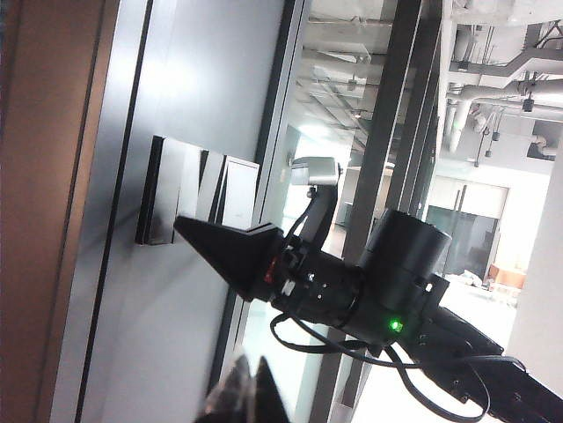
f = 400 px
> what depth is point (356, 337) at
13in.
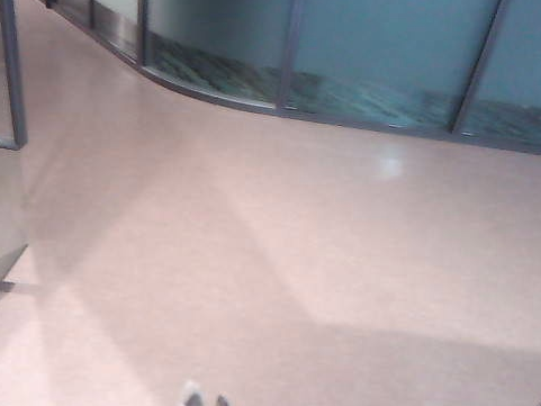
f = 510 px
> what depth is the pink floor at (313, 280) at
60in.
